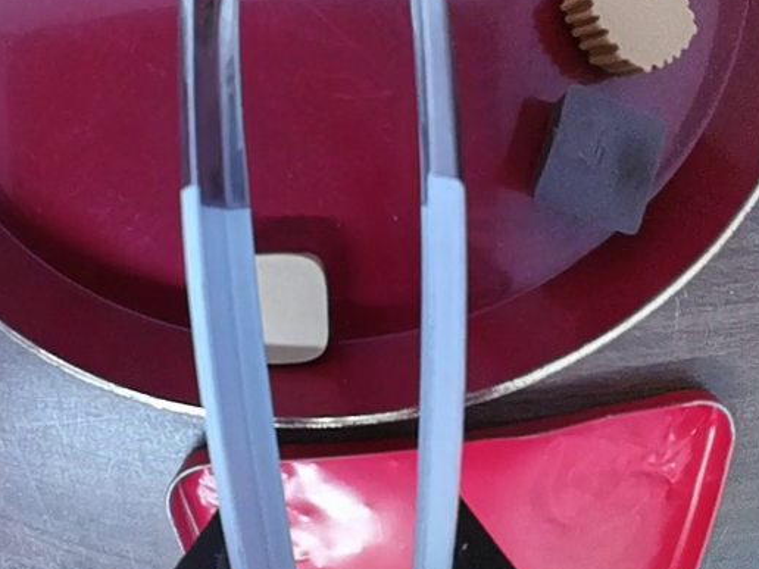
1. Would the whitish square near (291, 306) remain out ahead of the end effector after it moves 20 mm forward? Write 1 for yes and 0 for no.
1
2. How far is the dark red plate near (36, 180) from the end of the gripper fingers, in mm?
117
3. Is the gripper's aim off the whitish square near (291, 306) by no more than 17 mm? Write 1 for yes and 0 for no.
0
4. How much does the wrist need to advance for the fingertips to be even with the dark grey square near (600, 159), in mm?
32
5. What translation, sideways and vertical only, points the jaws at the dark grey square near (600, 159), in mm? Count right and down as positive.
55, -63
